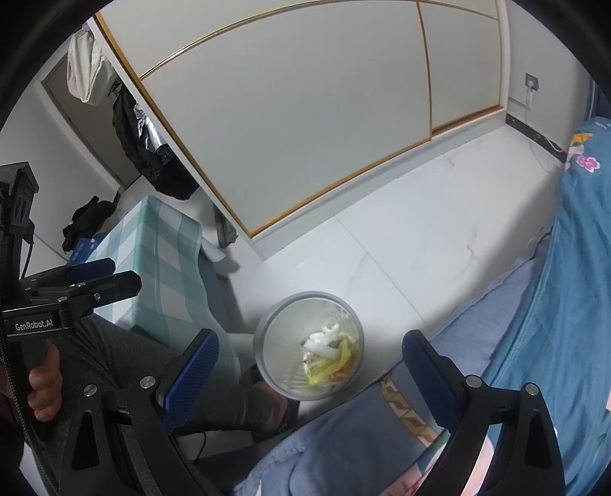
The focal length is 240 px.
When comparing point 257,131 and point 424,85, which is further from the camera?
point 424,85

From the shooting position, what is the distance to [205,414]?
286 mm

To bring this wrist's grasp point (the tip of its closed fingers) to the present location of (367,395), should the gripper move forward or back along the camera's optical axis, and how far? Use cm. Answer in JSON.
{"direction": "forward", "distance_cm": 8.4}

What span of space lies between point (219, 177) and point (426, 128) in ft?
2.504

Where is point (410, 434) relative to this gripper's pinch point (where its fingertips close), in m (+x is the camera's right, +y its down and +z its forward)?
(0.083, 0.107, 0.019)

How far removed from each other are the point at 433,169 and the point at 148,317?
3.453 feet

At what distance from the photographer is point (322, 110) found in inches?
20.60

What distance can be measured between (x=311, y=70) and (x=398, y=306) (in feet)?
2.193

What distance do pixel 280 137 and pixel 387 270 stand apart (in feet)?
1.608

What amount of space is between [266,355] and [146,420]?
42.5 centimetres

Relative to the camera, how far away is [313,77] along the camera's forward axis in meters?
0.439

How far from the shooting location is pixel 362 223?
0.807 meters

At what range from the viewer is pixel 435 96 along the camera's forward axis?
613 millimetres

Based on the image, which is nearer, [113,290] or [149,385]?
[149,385]

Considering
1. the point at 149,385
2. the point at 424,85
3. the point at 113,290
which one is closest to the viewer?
the point at 149,385

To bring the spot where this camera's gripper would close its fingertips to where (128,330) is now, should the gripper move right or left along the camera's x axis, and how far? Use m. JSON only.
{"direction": "left", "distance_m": 0.262}

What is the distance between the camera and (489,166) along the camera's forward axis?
76.0 cm

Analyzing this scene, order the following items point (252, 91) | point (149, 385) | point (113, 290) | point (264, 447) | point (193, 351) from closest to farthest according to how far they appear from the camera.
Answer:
point (149, 385) → point (193, 351) → point (113, 290) → point (264, 447) → point (252, 91)

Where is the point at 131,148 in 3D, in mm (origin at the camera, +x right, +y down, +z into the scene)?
(-519, -336, 471)

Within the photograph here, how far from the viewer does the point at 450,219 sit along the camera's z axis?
707 millimetres

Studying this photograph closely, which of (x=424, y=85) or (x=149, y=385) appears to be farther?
(x=424, y=85)

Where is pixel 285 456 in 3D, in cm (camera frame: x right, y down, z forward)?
(-2.8, 20.0, 18.7)

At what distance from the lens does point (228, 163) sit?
0.522 m

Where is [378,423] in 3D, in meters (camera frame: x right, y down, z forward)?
(0.061, 0.144, 0.174)

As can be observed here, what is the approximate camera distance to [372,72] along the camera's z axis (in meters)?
0.477

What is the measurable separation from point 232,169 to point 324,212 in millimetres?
375

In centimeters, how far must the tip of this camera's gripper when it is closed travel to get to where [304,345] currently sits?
48.6
